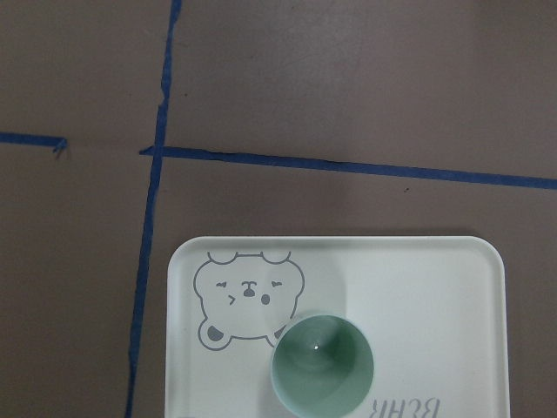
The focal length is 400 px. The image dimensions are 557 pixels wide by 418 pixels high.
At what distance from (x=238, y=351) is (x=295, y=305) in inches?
2.64

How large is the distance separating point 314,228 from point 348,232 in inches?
1.27

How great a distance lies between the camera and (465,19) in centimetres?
40.3

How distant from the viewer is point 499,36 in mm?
402

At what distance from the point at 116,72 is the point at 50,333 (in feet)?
0.835

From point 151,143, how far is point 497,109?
339 mm

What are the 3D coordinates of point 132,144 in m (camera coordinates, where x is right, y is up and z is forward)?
(-0.141, 0.060, 0.387)

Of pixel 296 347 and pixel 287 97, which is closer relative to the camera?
pixel 296 347

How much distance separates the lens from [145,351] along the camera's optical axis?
14.54 inches

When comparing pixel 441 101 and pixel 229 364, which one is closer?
pixel 229 364

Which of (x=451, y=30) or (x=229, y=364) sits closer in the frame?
(x=229, y=364)

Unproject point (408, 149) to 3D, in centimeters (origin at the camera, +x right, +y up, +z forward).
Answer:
(12.5, 5.7, 39.0)

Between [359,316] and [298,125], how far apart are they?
0.190 m

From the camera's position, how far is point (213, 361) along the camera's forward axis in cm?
36.7

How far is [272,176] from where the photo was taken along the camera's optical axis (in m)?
0.386

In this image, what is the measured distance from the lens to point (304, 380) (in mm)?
341

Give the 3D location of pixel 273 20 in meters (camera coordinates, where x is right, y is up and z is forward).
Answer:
(-0.006, 0.186, 0.400)

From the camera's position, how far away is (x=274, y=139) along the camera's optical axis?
0.389 meters

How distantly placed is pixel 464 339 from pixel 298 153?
23.2 centimetres

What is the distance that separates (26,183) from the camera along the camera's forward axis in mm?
383

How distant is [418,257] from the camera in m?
0.378
